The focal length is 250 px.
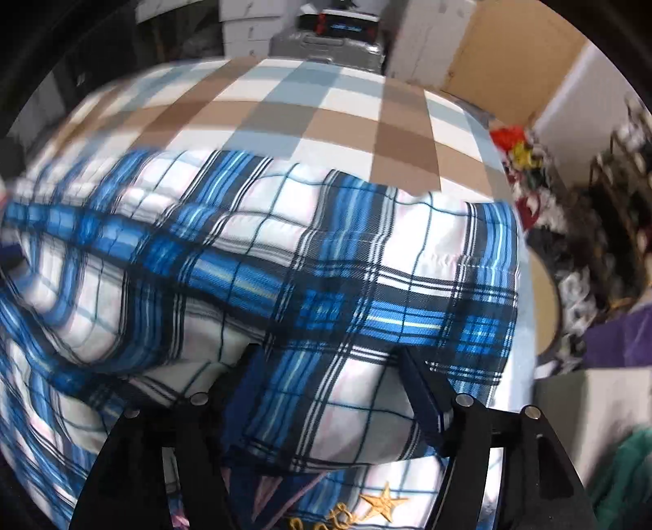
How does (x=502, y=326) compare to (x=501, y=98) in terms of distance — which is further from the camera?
(x=501, y=98)

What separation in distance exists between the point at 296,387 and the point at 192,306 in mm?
65

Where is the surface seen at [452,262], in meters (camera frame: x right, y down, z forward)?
(0.070, -0.012, 0.136)

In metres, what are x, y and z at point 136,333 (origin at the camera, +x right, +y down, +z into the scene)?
(-0.106, 0.027, 0.103)

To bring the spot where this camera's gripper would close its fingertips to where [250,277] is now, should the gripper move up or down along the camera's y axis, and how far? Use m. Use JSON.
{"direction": "up", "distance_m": 0.039}

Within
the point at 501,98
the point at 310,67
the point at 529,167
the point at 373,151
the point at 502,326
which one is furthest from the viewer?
the point at 501,98

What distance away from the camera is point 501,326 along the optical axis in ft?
0.39

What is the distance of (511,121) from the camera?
1189 mm

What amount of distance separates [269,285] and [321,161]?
0.11m

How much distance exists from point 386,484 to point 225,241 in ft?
0.51

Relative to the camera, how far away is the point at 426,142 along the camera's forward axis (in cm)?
21.4

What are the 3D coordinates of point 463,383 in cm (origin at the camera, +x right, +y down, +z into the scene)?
(6.9, 5.3, 11.3)

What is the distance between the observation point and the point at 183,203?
0.14 metres

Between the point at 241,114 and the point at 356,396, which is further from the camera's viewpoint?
the point at 241,114

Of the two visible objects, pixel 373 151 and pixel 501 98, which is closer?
pixel 373 151

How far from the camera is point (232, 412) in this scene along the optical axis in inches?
2.70

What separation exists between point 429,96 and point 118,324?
0.42m

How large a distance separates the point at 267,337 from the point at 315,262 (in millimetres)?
44

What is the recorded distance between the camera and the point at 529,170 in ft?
2.79

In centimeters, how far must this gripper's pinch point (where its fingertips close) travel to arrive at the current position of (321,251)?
5.3

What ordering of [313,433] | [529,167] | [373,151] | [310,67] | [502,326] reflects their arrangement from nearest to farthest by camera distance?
[313,433] < [502,326] < [373,151] < [310,67] < [529,167]

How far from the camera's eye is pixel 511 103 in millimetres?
1067

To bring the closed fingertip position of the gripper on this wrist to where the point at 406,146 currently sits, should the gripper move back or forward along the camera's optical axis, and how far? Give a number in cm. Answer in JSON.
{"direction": "forward", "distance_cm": 7.5}

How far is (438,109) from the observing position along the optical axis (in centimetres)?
25.6

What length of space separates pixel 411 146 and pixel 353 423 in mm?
229

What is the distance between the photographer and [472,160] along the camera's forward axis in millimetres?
219

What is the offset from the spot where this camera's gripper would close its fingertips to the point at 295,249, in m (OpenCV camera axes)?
(-0.021, -0.054, 0.001)
